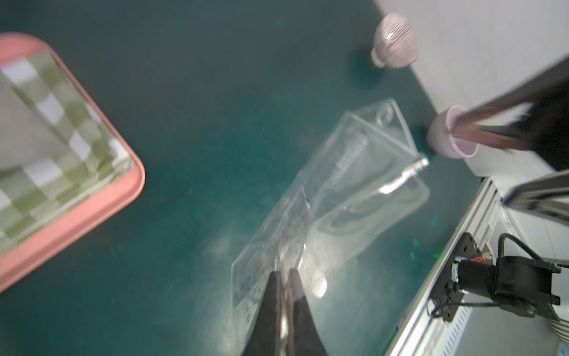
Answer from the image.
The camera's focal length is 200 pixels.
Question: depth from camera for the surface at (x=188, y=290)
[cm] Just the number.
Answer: 25.7

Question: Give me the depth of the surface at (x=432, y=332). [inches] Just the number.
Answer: 15.8

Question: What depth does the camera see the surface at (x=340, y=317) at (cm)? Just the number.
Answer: 33.2

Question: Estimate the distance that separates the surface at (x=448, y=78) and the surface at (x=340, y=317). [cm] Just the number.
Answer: 60.1

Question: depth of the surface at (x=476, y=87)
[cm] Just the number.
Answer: 49.3

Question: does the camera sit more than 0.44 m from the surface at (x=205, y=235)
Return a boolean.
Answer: False

